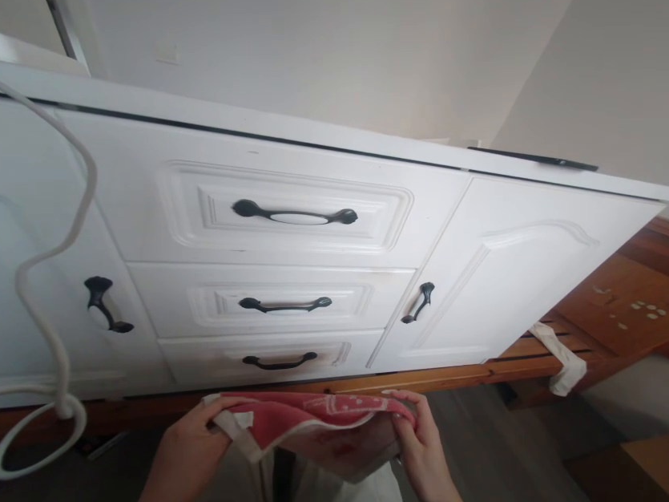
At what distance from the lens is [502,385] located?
3.825 feet

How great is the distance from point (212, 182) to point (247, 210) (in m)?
0.047

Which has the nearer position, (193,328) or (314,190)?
(314,190)

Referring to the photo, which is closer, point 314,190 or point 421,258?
point 314,190

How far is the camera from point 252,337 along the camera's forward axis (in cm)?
48.0

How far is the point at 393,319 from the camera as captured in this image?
1.597 feet

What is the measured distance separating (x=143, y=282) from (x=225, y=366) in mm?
318

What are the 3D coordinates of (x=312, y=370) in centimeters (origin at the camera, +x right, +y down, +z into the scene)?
(-5.0, 38.0, 60.7)

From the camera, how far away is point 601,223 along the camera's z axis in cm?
37.6

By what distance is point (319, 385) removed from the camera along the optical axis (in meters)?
0.668

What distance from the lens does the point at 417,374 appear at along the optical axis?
736mm

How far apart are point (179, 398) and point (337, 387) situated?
36.6cm

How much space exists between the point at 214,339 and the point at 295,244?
1.000 feet

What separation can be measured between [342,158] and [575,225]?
0.415 metres

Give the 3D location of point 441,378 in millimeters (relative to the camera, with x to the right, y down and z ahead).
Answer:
(318, 500, 716)

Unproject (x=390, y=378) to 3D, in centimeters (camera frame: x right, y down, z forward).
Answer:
(16.4, 49.2, 71.6)

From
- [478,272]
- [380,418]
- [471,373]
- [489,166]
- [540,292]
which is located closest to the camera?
[489,166]

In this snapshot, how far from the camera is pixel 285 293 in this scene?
40.7cm

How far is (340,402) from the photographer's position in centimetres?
35.1

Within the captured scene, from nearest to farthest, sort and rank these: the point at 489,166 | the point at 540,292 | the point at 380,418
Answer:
the point at 489,166 → the point at 380,418 → the point at 540,292

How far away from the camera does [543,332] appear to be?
0.936 meters

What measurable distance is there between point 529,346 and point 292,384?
0.863m
